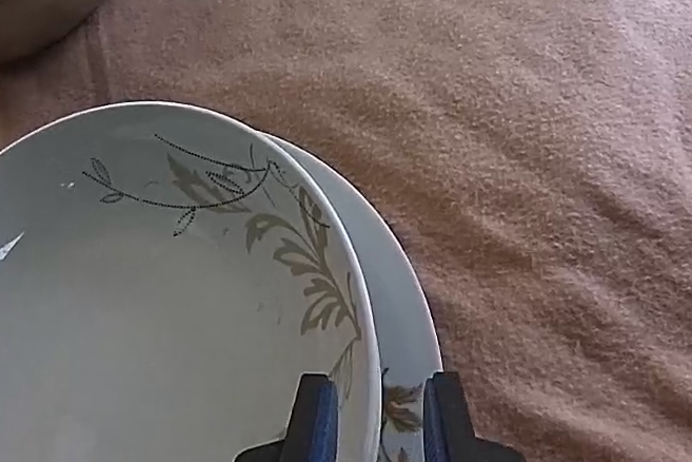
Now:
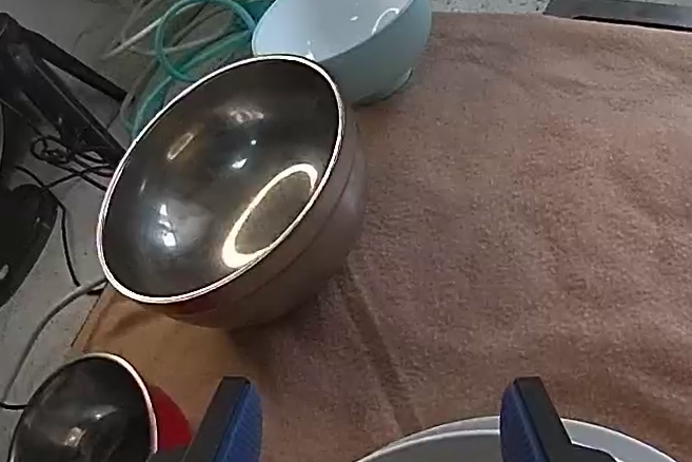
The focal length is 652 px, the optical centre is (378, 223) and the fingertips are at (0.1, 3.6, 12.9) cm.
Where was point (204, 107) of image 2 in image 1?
out of view
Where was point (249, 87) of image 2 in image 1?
out of view
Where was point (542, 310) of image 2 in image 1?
[255, 53]
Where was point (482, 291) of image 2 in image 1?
[206, 37]
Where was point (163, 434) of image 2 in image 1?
out of view
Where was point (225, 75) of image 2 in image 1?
out of view
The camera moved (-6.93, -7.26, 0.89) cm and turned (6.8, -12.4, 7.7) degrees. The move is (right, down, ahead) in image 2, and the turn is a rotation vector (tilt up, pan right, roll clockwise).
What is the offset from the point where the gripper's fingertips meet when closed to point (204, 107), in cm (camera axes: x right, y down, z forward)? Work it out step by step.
Match in image 1: out of view, so can't triangulate
Estimated depth ≈ 34.7 cm
Right of the camera ≈ -9.6 cm
Down from the camera ≈ -6.4 cm
From the fingertips = (right, down, depth) - fingertips = (-9.6, -6.4, 34.7) - (0.1, 3.6, 12.9) = (-9.7, -10.0, 21.8) cm
Is that point where the fingertips would close? no
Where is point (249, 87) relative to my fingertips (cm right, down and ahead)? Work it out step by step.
Match in image 1: out of view, so can't triangulate
Estimated depth ≈ 34.0 cm
Right of the camera ≈ -7.0 cm
Down from the camera ≈ -7.3 cm
From the fingertips = (right, down, depth) - fingertips = (-7.0, -7.3, 34.0) - (0.1, 3.6, 12.9) = (-7.1, -10.9, 21.1) cm
Is that point where the fingertips would close? no
